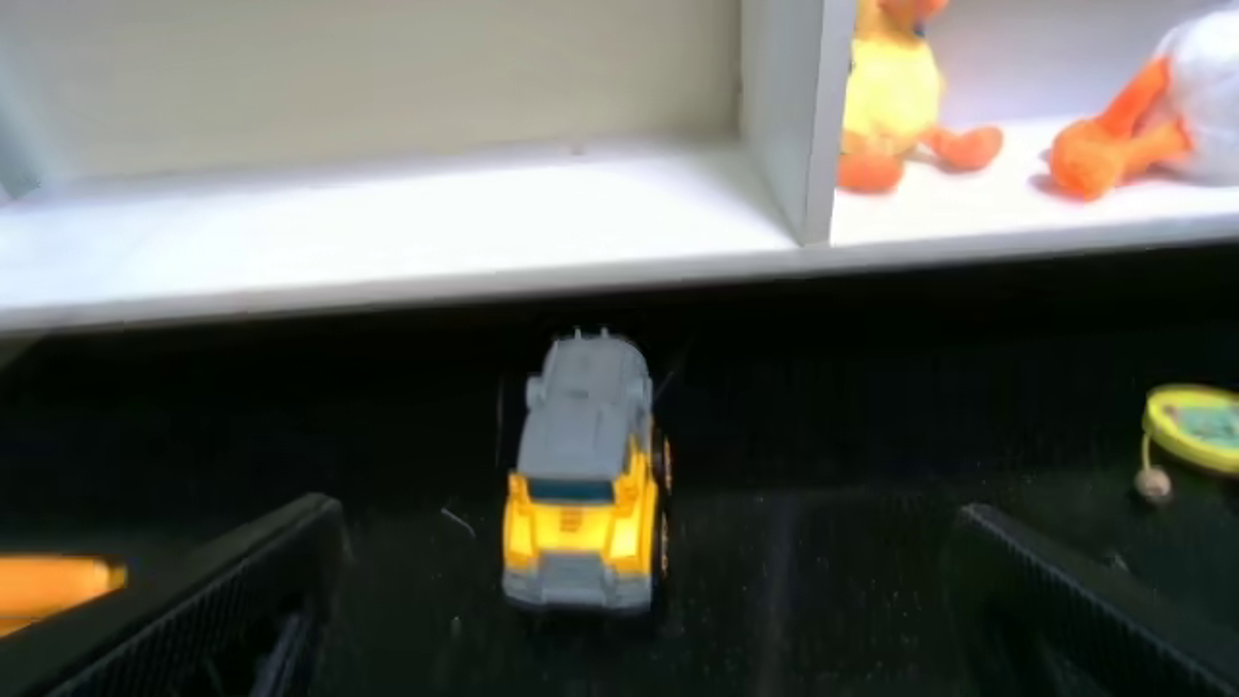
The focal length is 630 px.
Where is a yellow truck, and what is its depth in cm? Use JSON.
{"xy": [591, 477], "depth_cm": 21.9}
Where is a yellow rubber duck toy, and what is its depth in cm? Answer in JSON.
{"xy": [897, 84], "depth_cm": 32.8}
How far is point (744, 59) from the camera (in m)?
0.391
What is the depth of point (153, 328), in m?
0.469
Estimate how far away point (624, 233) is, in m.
0.317
